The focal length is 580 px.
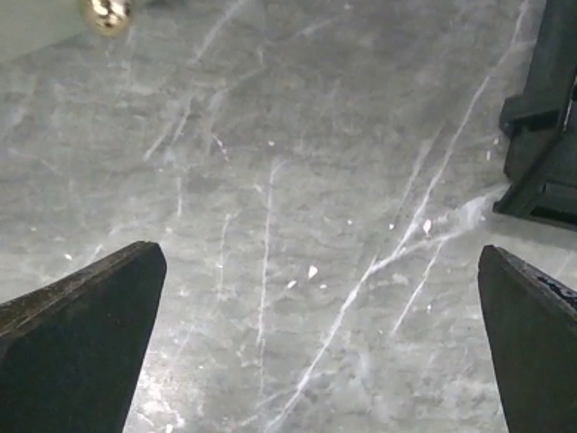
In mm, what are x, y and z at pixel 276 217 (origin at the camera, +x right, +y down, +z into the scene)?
(-6, 1, 311)

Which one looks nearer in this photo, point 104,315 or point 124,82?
point 104,315

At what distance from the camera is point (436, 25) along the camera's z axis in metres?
0.307

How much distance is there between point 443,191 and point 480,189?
21 mm

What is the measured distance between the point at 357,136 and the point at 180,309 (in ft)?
0.431

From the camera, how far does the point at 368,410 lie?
321mm

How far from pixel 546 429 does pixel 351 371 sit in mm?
215

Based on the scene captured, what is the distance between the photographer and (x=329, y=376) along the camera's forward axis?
12.54 inches

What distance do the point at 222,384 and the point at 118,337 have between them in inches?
7.54

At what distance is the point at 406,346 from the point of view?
0.319 m

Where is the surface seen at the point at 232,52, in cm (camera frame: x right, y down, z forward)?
(-2.9, -8.6, 30.4)

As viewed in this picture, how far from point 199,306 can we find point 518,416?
212 mm

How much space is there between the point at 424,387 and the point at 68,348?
0.249 meters

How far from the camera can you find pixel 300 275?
0.314 meters

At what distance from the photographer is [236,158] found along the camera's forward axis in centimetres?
30.9

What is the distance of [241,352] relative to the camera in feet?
1.037

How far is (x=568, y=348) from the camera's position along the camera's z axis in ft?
0.323

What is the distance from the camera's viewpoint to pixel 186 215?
0.310m

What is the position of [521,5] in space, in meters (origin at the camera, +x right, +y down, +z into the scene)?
(0.131, -0.118, 0.308)

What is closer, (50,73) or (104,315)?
(104,315)

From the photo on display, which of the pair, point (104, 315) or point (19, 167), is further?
point (19, 167)
